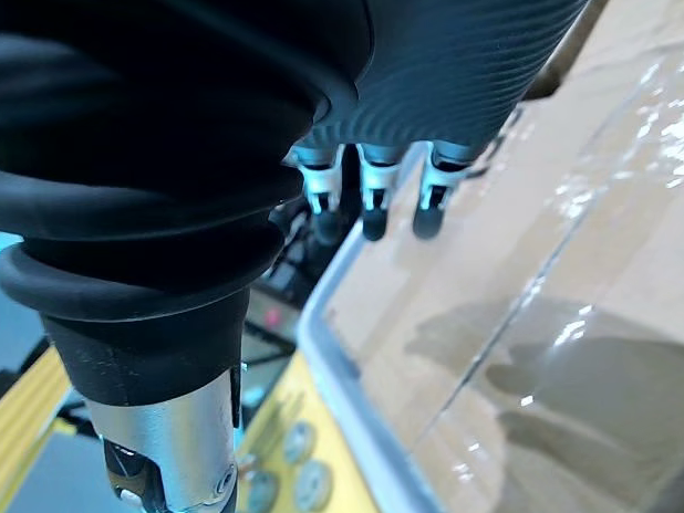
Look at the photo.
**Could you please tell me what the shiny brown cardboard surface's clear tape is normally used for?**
Sealing boxes shut

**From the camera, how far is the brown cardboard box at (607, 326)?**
Its depth is about 13.0 cm.

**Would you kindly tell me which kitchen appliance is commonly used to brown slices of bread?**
A toaster

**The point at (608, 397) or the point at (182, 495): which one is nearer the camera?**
The point at (182, 495) is closer to the camera.

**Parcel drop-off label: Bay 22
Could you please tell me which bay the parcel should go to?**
The parcel should go to Bay 22.

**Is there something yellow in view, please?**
Yes, there is something yellow in view.

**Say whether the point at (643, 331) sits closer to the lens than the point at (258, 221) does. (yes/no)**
No

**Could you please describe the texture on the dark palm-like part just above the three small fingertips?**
Fine wavy ridges

